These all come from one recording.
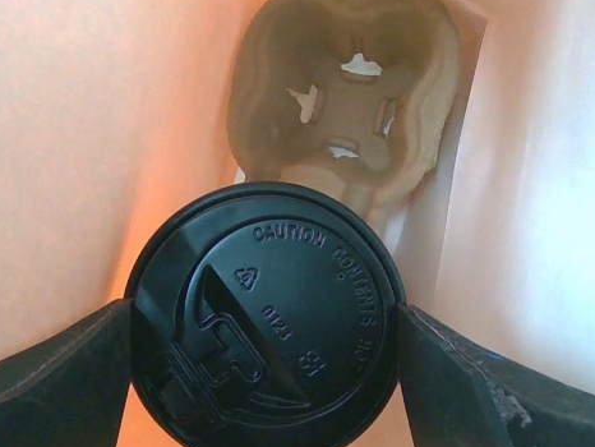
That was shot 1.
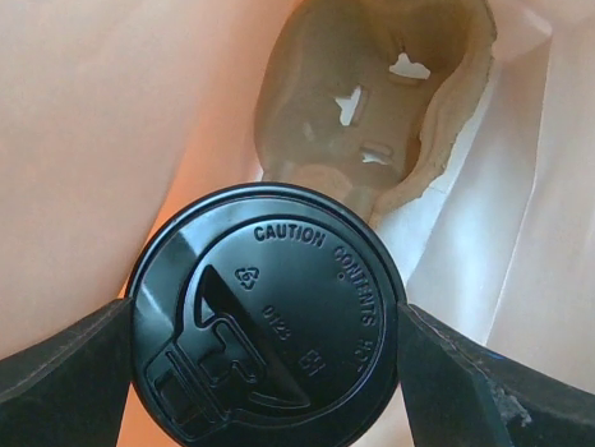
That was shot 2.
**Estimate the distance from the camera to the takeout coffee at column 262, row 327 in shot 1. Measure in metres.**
about 0.141 m

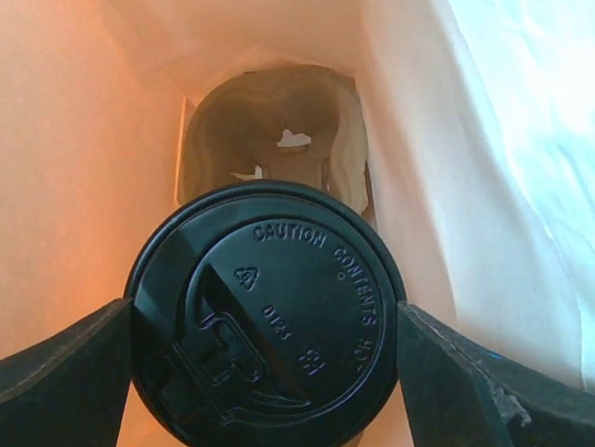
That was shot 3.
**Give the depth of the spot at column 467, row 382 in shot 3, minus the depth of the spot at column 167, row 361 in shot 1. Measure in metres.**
-0.042 m

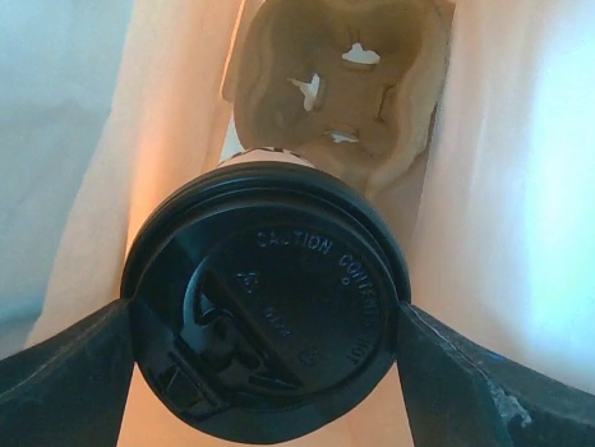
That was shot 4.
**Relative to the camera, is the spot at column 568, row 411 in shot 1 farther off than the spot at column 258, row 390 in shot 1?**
no

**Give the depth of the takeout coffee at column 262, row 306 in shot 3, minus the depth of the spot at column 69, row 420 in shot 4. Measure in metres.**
0.044 m

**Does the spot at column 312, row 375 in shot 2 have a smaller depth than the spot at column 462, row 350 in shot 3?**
no

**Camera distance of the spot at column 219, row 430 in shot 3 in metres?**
about 0.135 m

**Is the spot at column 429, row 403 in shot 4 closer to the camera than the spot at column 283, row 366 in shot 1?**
yes

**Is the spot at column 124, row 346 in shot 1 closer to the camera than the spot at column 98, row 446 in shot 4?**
no

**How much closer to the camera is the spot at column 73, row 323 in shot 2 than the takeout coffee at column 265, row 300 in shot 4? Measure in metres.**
0.021 m

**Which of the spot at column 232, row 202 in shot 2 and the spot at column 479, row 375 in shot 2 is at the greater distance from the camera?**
the spot at column 232, row 202 in shot 2

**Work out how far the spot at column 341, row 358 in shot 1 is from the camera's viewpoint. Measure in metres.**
about 0.142 m

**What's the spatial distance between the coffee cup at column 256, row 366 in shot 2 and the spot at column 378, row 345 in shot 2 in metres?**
about 0.035 m

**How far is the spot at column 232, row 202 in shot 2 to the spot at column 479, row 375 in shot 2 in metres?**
about 0.077 m

